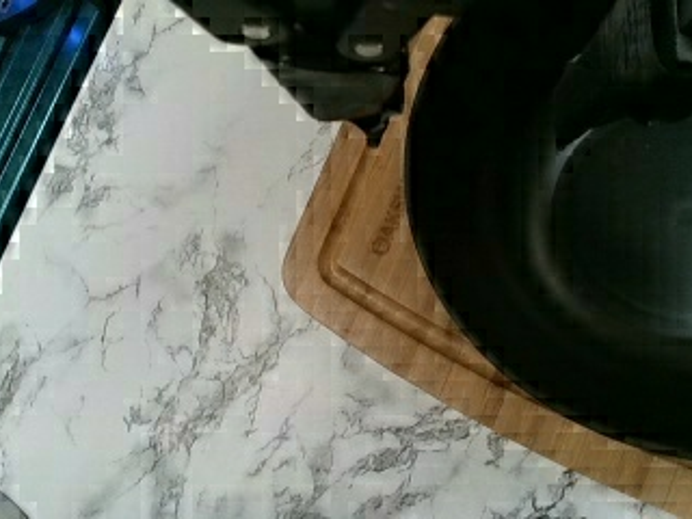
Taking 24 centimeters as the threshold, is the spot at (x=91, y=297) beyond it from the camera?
yes
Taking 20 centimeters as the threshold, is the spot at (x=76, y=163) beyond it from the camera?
yes
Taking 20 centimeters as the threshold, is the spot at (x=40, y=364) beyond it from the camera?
yes
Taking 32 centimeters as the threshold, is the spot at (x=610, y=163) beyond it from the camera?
no
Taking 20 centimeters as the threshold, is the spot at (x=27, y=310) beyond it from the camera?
yes
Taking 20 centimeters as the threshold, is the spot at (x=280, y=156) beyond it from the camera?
yes
